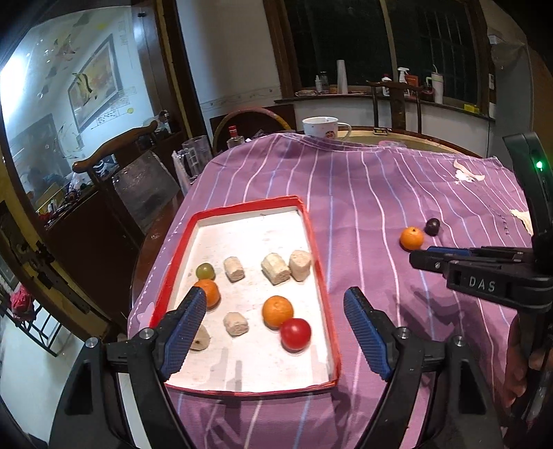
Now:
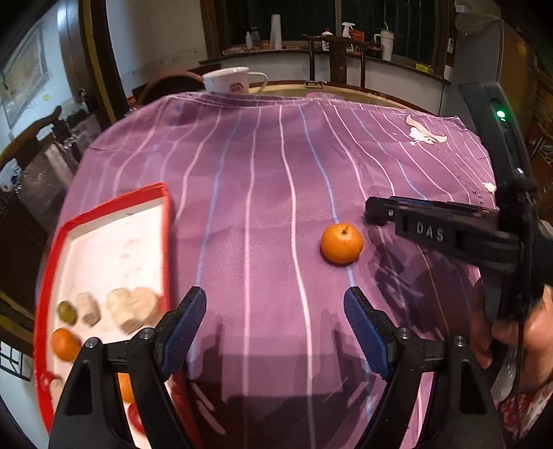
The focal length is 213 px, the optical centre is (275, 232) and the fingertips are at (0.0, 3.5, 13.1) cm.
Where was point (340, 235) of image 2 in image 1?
[411, 231]
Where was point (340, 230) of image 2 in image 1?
[411, 229]
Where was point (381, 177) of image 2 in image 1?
[434, 205]
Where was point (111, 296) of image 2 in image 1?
[269, 256]
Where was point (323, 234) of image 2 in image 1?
[401, 234]
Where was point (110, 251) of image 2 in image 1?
[248, 236]
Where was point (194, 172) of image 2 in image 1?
[312, 193]
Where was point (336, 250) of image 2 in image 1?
[409, 240]
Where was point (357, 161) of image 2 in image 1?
[419, 194]
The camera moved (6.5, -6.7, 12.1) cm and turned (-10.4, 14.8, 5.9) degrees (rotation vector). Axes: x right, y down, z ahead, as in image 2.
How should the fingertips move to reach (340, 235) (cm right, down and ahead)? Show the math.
Same point in image 1: (411, 231)
Lens distortion: noticeable, but triangulation still works here
Corrected for the turn = (411, 231) rotated by (10.4, -14.8, -5.9) degrees = (343, 184)
Shift in y = 184 − 235 = -51 px
Pixels from centre = 184 − 232 = -48 px
Depth = (focal length × move down − pixels from centre × move ahead) ÷ shift = (213 × (-6.7) − (-48) × 12.1) ÷ (-51) = (-1427.1 − (-580.8)) ÷ (-51) = -846.3 ÷ (-51) = 16.6 cm
Right of the camera = (x − centre x) × depth ÷ focal length = (340 − 275) × 16.6 ÷ 213 = 5.1 cm
Down from the camera = (y − centre y) × depth ÷ focal length = (235 − 232) × 16.6 ÷ 213 = 0.2 cm
From the fingertips = (right, down, depth) − fingertips = (5.1, 0.2, 16.6) − (0.0, 3.5, 13.1) = (5.1, -3.3, 3.5) cm
Is that point where the fingertips would close? no
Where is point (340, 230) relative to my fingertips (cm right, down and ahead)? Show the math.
Same point in image 1: (411, 229)
Lens distortion: noticeable, but triangulation still works here
Corrected for the turn = (411, 229) rotated by (10.4, -14.8, -5.9) degrees = (343, 182)
Shift in y = 182 − 230 = -48 px
Pixels from centre = 182 − 232 = -50 px
Depth = (focal length × move down − pixels from centre × move ahead) ÷ shift = (213 × (-6.7) − (-50) × 12.1) ÷ (-48) = (-1427.1 − (-605)) ÷ (-48) = -822.1 ÷ (-48) = 17.1 cm
Right of the camera ≈ 5.4 cm
Down from the camera ≈ -0.1 cm
From the fingertips = (right, down, depth) − fingertips = (5.4, -0.1, 17.1) − (0.0, 3.5, 13.1) = (5.4, -3.6, 4.0) cm
Is that point where the fingertips would close? no
